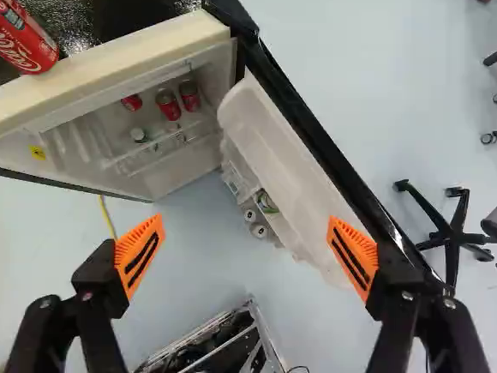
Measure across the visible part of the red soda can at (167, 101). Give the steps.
Real span ≈ 9.7 cm
Edge pixels: (159, 90), (178, 117)
Span in the image = √((178 − 159)² + (117 − 90)²) = 33 px
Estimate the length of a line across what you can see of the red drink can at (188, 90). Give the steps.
Real span ≈ 9.9 cm
Edge pixels: (187, 79), (192, 112)
Span in the image = √((192 − 187)² + (112 − 79)²) = 33 px
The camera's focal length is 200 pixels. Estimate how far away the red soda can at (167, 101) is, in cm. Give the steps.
Distance from the camera = focal length × real span ÷ span in the image = 200 × 9.7 ÷ 33 = 58.8 cm
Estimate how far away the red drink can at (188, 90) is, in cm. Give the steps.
Distance from the camera = focal length × real span ÷ span in the image = 200 × 9.9 ÷ 33 = 60.0 cm
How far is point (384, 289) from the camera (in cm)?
11.0
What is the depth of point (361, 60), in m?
1.325
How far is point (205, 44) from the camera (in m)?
0.307
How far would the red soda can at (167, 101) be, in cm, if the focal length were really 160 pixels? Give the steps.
Distance from the camera = focal length × real span ÷ span in the image = 160 × 9.7 ÷ 33 = 47.0 cm
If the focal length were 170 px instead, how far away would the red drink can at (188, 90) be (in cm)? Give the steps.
Distance from the camera = focal length × real span ÷ span in the image = 170 × 9.9 ÷ 33 = 51.0 cm
